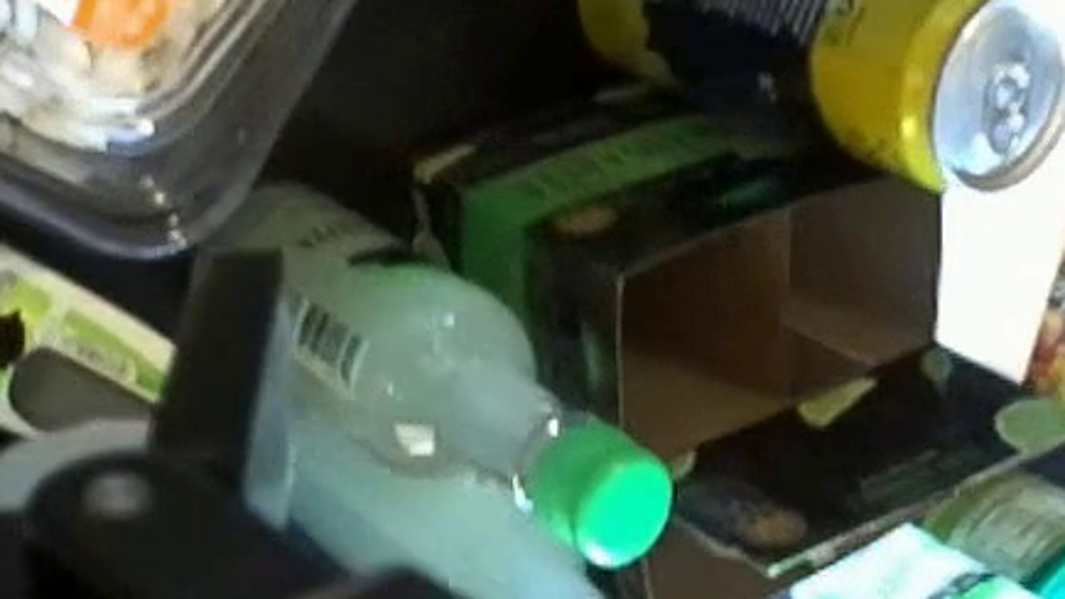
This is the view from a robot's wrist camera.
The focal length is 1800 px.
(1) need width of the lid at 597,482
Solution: About 3.1cm
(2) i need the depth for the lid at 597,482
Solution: About 38.4cm
